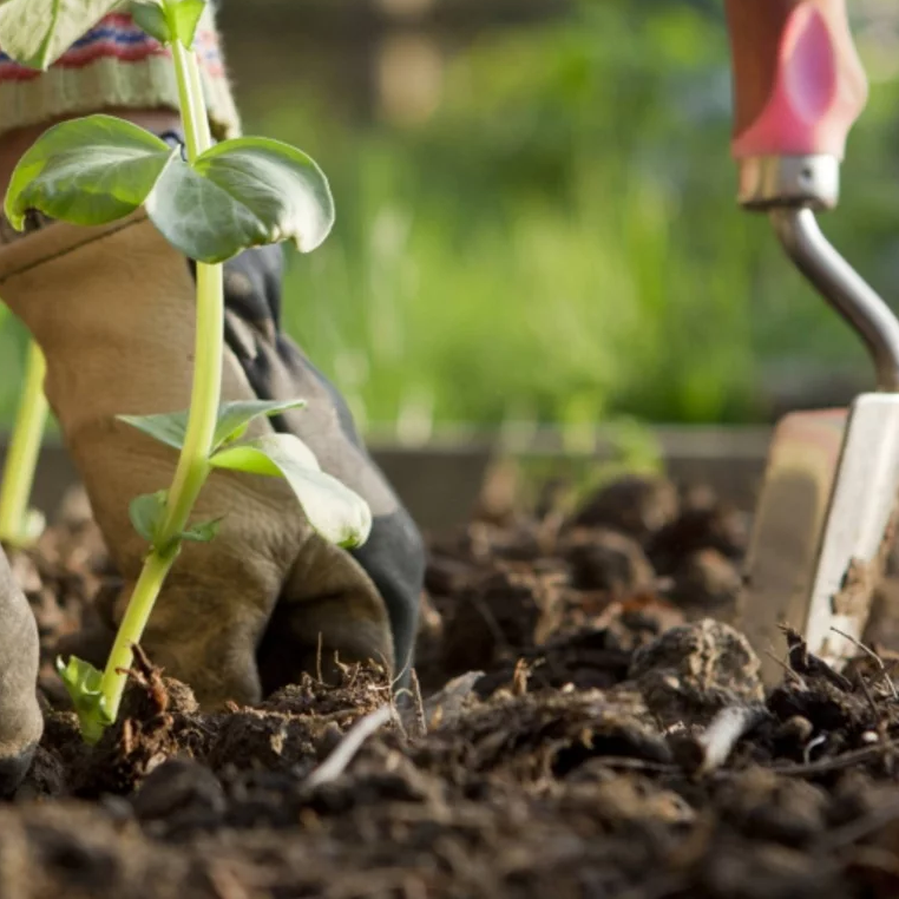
point (168, 375) range from camera: 77.9 cm
measured depth of point (106, 296): 78.8 cm
front-most of point (800, 96), the broad bean seedling seen at (124, 153): the broad bean seedling seen at (124, 153)
the pale green stem seen at (201, 358) distance from viewpoint: 70.0 cm
the tan gardening glove seen at (262, 530)-point (216, 207) closer to camera: point (216, 207)
the tan gardening glove seen at (262, 530) ↔ the broad bean seedling seen at (124, 153) distance: 14.3 cm
